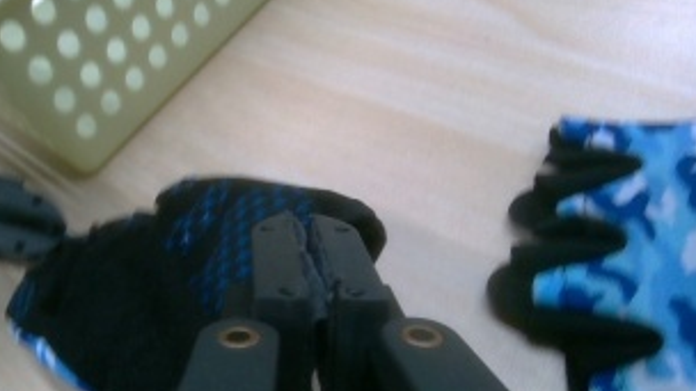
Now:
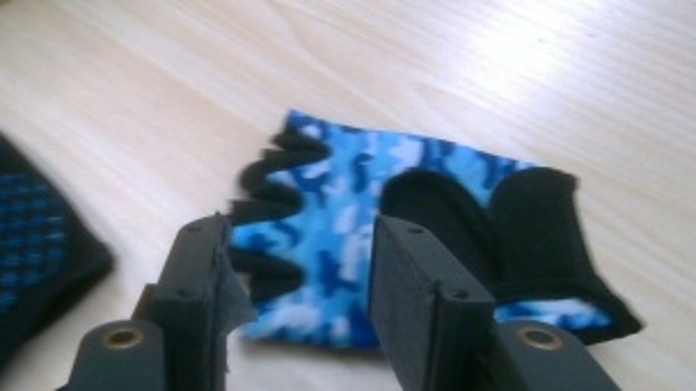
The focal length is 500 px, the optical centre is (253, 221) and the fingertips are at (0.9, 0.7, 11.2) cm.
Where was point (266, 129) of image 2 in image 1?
[526, 146]
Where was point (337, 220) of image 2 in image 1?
[683, 253]
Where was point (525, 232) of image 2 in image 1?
out of view
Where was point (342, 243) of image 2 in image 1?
out of view
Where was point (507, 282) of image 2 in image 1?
out of view
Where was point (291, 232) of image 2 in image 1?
[620, 277]
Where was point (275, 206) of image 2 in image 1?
[581, 245]
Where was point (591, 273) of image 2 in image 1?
out of view
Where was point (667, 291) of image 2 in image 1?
out of view
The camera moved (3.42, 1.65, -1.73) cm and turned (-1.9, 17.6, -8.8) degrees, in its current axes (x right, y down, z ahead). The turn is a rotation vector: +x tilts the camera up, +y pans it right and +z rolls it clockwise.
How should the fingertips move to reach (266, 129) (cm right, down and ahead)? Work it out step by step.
Same point in image 1: (526, 146)
Lens distortion: small
Without the rotation = (526, 146) rotated by (1.9, -17.6, 8.8) degrees = (360, 165)
Disparity in x = 360 − 266 = 94 px
Pixels from centre = 360 − 253 = 107 px
Depth = (focal length × move right − pixels from centre × move ahead) ÷ disparity = (500 × 3.42 − 107 × (-1.73)) ÷ 94 = (1710 − (-185.11)) ÷ 94 = 1895.11 ÷ 94 = 20.2 cm
Right of the camera = (x − centre x) × depth ÷ focal length = (266 − 253) × 20.2 ÷ 500 = 0.5 cm
Down from the camera = (y − centre y) × depth ÷ focal length = (129 − 221) × 20.2 ÷ 500 = -3.7 cm
Offset = (right, down, depth) − fingertips = (0.5, -3.7, 20.2) − (0.9, 0.7, 11.2) = (-0.4, -4.4, 9.0) cm
Would closing now pinch that exact spot? no
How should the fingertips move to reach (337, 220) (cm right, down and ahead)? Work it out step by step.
Same point in image 1: (683, 253)
Lens distortion: small
Without the rotation = (683, 253) rotated by (1.9, -17.6, 8.8) degrees = (459, 276)
Disparity in x = 459 − 337 = 122 px
Pixels from centre = 459 − 253 = 206 px
Depth = (focal length × move right − pixels from centre × move ahead) ÷ disparity = (500 × 3.42 − 206 × (-1.73)) ÷ 122 = (1710 − (-356.38)) ÷ 122 = 2066.38 ÷ 122 = 16.9 cm
Right of the camera = (x − centre x) × depth ÷ focal length = (337 − 253) × 16.9 ÷ 500 = 2.8 cm
Down from the camera = (y − centre y) × depth ÷ focal length = (220 − 221) × 16.9 ÷ 500 = 0.0 cm
Offset = (right, down, depth) − fingertips = (2.8, 0.0, 16.9) − (0.9, 0.7, 11.2) = (1.9, -0.7, 5.7) cm
Would closing now pinch that exact spot? no
